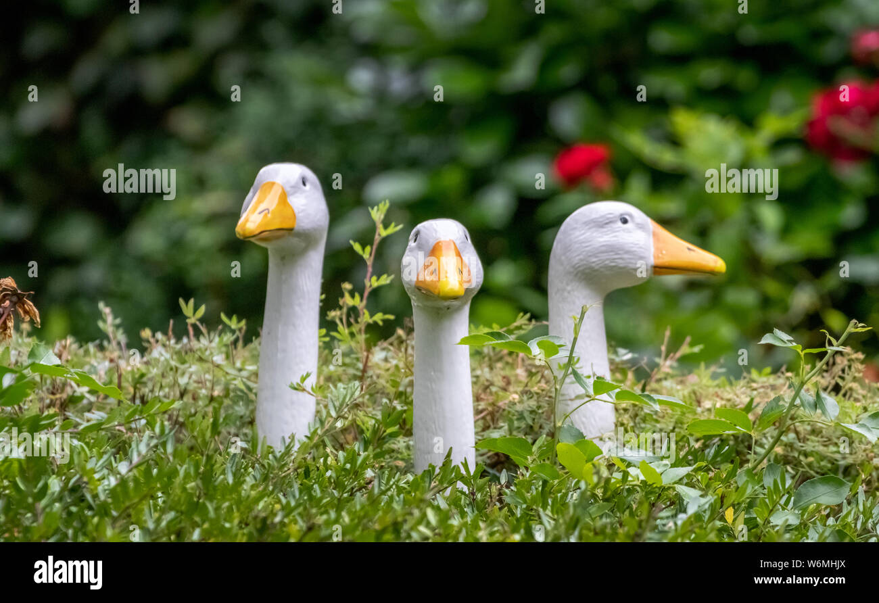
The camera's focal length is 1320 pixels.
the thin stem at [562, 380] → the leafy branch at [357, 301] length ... 23.2 cm
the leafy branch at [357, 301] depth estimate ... 109.7 cm
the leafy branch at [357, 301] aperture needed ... 4.6 cm
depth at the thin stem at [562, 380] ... 93.5 cm
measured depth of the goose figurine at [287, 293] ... 104.9 cm
